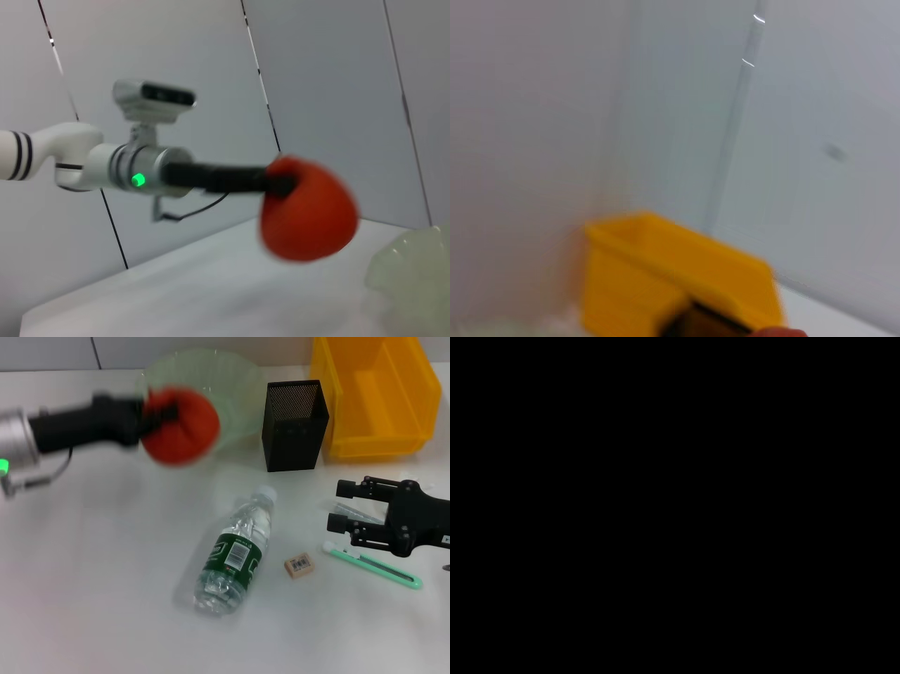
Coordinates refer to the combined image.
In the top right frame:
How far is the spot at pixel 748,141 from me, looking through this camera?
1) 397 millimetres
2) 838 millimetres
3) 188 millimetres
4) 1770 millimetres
2
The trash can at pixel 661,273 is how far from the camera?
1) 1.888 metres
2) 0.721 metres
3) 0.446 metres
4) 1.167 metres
3
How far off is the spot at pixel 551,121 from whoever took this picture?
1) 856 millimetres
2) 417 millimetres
2
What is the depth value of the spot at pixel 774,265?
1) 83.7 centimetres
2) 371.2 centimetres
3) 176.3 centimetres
1
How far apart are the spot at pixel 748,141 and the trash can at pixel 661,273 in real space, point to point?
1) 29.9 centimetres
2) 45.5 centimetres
2
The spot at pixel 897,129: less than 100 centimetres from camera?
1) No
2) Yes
2
